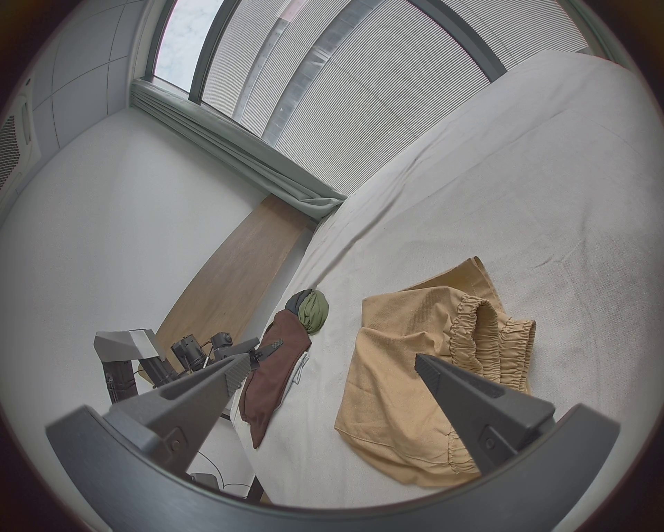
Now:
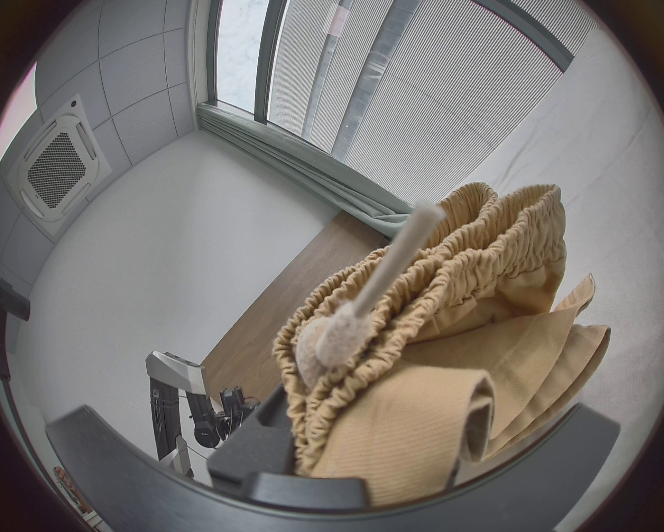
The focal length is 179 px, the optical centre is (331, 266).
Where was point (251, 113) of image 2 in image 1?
[186, 92]
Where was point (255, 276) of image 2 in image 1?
[187, 260]
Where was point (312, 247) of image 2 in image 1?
[242, 229]
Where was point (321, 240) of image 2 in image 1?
[250, 223]
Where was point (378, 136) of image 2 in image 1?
[309, 125]
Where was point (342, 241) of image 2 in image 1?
[271, 222]
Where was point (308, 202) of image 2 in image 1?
[237, 185]
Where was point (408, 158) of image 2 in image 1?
[335, 147]
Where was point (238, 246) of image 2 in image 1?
[168, 230]
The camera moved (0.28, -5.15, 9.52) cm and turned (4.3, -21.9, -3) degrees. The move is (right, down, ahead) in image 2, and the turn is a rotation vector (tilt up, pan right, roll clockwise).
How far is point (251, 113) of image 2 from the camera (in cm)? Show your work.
Match in image 1: (186, 92)
Lens distortion: too large to triangulate
Estimated depth ~ 130.9 cm
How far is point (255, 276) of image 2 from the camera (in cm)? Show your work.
Match in image 1: (187, 260)
Lens distortion: too large to triangulate
Estimated depth ~ 102.1 cm
